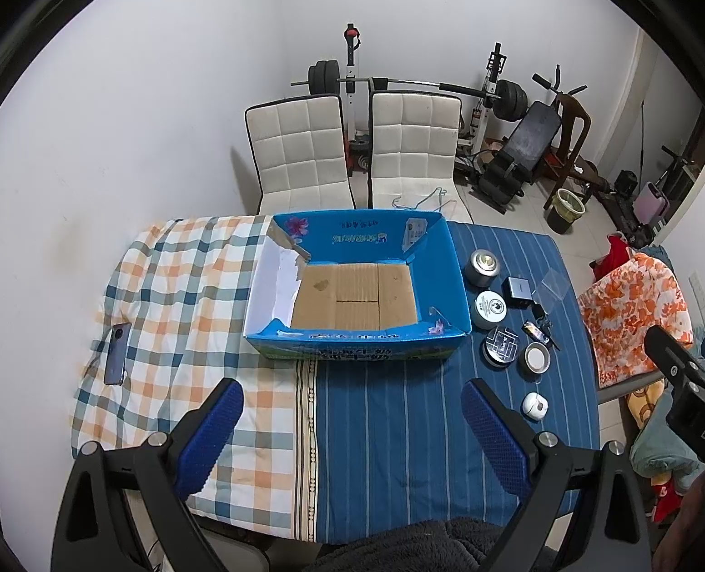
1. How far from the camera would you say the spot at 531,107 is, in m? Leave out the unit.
1.336
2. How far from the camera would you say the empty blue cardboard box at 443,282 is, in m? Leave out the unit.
0.454
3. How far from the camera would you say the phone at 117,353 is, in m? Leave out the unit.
0.452
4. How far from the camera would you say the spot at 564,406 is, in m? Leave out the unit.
0.392
